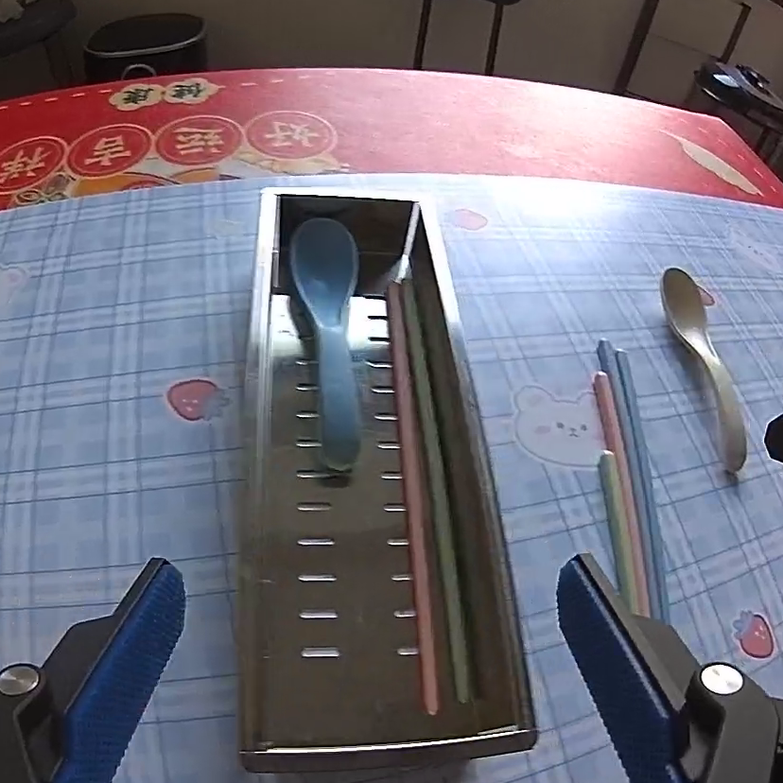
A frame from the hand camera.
For the metal tray at <326, 642>, is its width over 7 cm? Return a boolean.
true
Can you tell how far the blue spoon at <321, 257> is from the camera? Reply in plain English.
Close to 30.9 cm.
What's the distance to the pink chopstick at <395, 291> from the camera position? Reply in plain English.
That's 32.5 cm.
